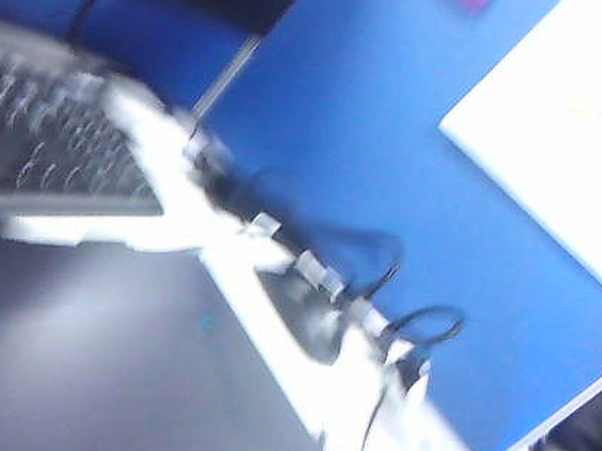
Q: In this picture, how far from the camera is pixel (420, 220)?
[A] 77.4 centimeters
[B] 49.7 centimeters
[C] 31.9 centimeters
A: A
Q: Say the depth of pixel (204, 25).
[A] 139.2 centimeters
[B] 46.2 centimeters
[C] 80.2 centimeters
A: C
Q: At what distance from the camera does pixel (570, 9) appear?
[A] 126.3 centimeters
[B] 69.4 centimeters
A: B
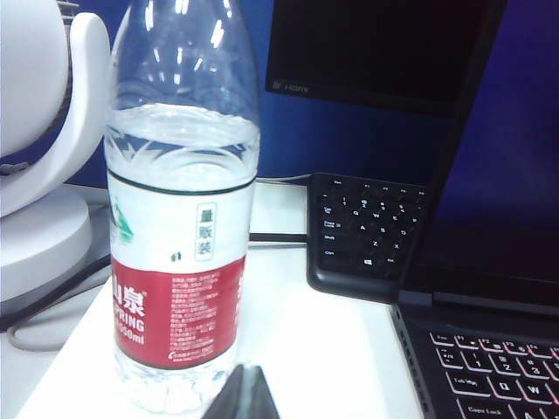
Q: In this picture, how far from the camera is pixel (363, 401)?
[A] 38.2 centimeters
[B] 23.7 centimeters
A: B
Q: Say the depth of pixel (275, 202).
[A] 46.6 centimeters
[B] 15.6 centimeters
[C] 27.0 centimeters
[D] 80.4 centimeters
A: A
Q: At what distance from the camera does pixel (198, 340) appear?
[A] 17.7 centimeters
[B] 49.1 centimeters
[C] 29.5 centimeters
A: A
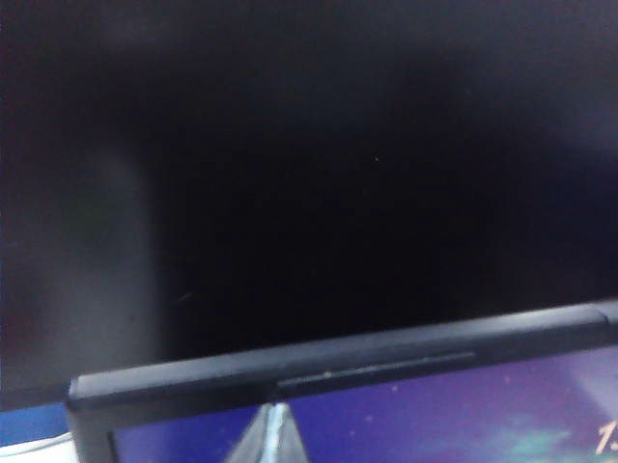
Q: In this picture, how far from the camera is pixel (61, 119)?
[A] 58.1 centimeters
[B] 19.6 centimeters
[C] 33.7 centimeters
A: B
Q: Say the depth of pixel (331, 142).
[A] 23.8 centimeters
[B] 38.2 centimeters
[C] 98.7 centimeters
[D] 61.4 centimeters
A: A
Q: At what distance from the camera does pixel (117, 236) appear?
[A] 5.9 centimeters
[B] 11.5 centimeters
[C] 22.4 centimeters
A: C
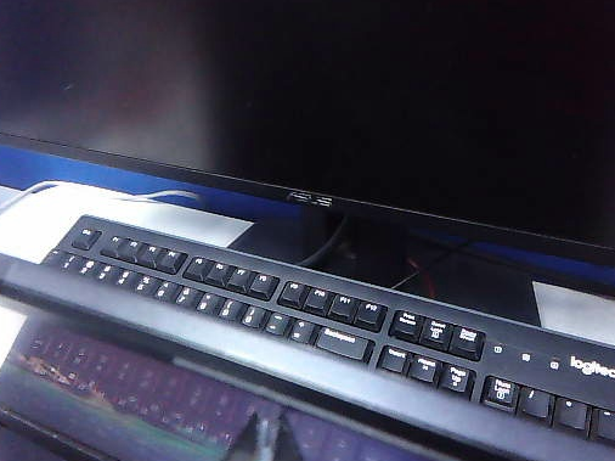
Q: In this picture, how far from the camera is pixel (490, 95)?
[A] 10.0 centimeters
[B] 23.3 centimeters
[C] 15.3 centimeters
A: B
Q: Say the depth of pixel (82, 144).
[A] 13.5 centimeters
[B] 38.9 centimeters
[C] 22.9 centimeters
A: B
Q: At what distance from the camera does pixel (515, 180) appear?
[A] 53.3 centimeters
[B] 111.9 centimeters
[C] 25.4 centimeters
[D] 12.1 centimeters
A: C
